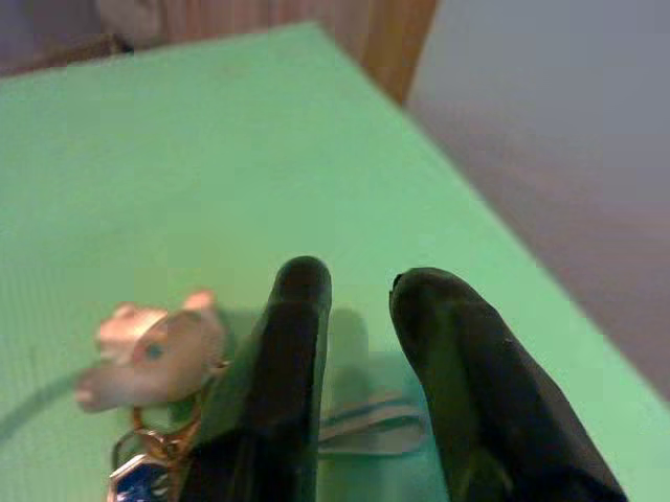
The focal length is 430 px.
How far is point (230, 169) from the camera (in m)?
0.214
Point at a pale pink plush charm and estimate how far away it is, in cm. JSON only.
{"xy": [159, 355], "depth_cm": 12.4}
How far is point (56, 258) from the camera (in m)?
0.175
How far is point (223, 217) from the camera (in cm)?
19.5
